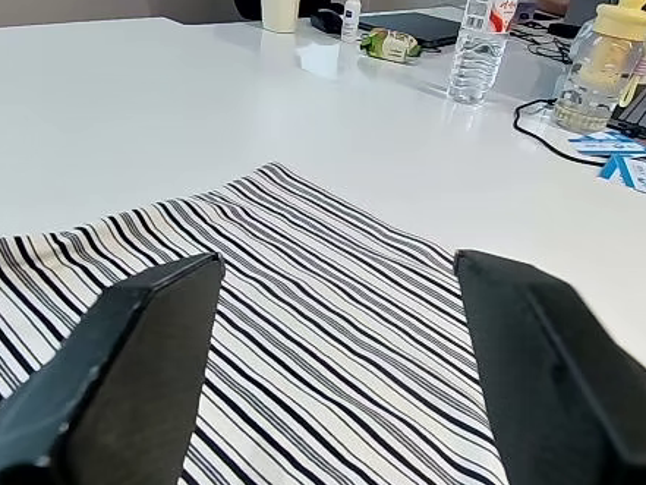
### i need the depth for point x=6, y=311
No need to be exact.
26 centimeters

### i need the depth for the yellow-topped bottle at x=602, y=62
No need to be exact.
59 centimeters

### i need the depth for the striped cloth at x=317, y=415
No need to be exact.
22 centimeters

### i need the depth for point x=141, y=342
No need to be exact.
7 centimeters

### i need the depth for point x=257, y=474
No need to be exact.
20 centimeters

